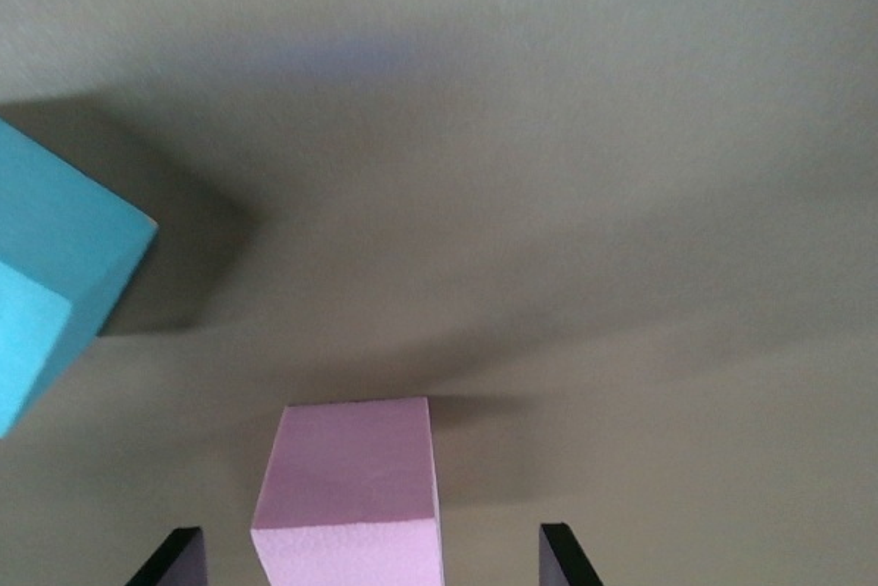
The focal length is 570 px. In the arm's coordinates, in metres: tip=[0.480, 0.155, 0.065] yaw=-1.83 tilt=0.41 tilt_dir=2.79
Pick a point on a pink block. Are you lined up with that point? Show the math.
Pink block: pixel (354, 513)
Going straight down, the gripper lands at: (389, 386)
Gap right in the picture ≈ -0.008 m
Gap up in the picture ≈ -0.007 m
Picture right, in the arm's axes = (cos(yaw), sin(yaw)) = (cos(-1.83), sin(-1.83)) = (-0.256, -0.967)
Picture up, in the arm's axes = (-sin(yaw), cos(yaw)) = (0.967, -0.256)
Move = gap right · picture right + gap up · picture up = -0.008 · (-0.256, -0.967) + (-0.007) · (0.967, -0.256) = (-0.005, 0.010) m
New position = tip + move = (0.480, 0.155) + (-0.005, 0.010) = (0.475, 0.165) m
Distance to move = √((-0.005)² + 0.010²) = 0.011 m
Lined up (within 0.02 m)? 0.011 < 0.02, so yes
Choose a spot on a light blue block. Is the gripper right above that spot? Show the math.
Light blue block: pixel (19, 266)
Going straight down, the gripper lands at: (389, 386)
Gap right in the picture ≈ -0.088 m
Gap up in the picture ≈ 0.076 m
Picture right, in the arm's axes = (cos(yaw), sin(yaw)) = (cos(-1.83), sin(-1.83)) = (-0.256, -0.967)
Picture up, in the arm's axes = (-sin(yaw), cos(yaw)) = (0.967, -0.256)
Move = gap right · picture right + gap up · picture up = -0.088 · (-0.256, -0.967) + 0.076 · (0.967, -0.256) = (0.096, 0.066) m
New position = tip + move = (0.480, 0.155) + (0.096, 0.066) = (0.576, 0.221) m
Distance to move = √(0.096² + 0.066²) = 0.116 m
Lined up (within 0.02 m)? 0.116 ≥ 0.02, so no
